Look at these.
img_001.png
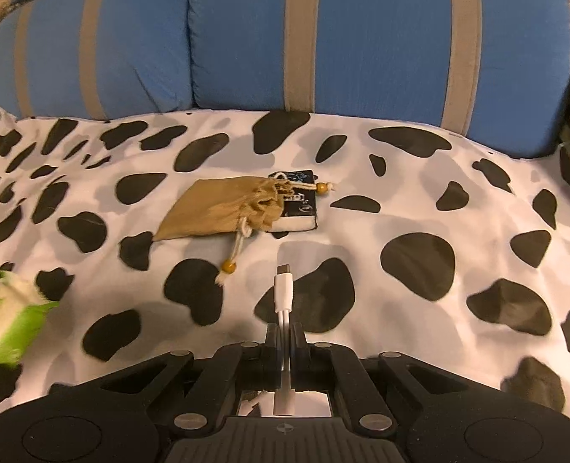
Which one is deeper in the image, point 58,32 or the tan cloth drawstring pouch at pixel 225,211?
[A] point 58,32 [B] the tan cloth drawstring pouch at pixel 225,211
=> A
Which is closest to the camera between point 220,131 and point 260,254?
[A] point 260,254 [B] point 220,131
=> A
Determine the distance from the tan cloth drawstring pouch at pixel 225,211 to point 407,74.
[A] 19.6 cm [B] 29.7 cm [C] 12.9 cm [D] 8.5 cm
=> B
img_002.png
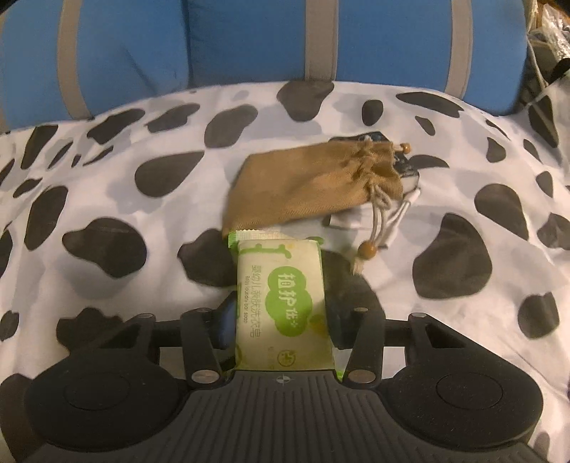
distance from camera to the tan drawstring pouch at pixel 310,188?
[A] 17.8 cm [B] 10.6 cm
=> A
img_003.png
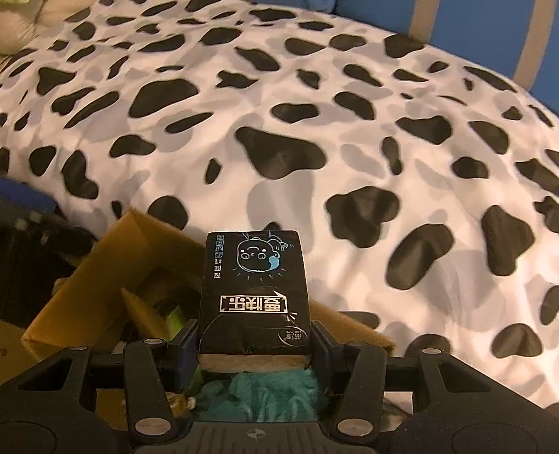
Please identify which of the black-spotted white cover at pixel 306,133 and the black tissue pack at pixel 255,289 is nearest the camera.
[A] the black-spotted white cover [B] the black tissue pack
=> B
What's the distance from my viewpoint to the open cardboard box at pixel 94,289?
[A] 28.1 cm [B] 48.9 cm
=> A
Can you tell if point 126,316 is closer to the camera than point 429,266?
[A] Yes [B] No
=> B
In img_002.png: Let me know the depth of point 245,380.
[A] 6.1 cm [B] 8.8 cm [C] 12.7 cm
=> A
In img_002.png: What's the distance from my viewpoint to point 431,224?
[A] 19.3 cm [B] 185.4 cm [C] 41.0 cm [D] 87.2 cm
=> A
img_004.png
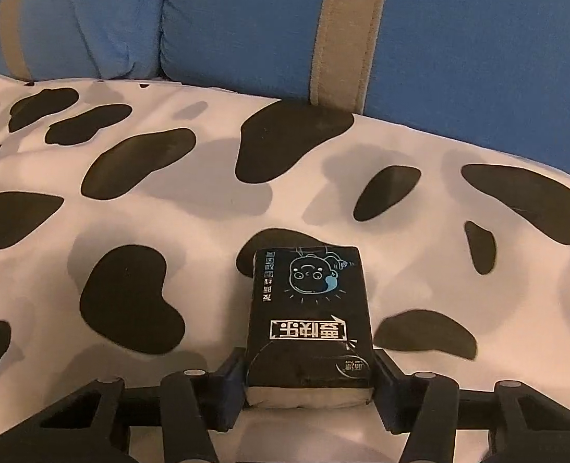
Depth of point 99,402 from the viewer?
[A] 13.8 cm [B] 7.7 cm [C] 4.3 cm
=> B
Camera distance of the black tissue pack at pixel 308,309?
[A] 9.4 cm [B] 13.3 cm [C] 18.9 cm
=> B
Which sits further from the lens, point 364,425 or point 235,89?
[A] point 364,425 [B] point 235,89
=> B
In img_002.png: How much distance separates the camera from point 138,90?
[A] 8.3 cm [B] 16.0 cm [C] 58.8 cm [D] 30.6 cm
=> D
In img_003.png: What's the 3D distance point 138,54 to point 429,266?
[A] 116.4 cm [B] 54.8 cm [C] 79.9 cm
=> B
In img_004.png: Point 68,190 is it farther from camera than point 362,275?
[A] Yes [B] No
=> A
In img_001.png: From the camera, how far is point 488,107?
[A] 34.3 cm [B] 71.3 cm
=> A
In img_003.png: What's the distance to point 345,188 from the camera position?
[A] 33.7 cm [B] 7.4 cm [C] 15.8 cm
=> A
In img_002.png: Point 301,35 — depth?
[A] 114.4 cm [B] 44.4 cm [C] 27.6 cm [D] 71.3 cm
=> C
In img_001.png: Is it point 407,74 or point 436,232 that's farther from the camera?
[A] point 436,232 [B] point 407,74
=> B
